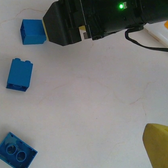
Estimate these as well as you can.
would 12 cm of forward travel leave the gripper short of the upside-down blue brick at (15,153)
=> No.
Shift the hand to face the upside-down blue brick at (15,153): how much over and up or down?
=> Left 6.4 cm, down 11.2 cm.
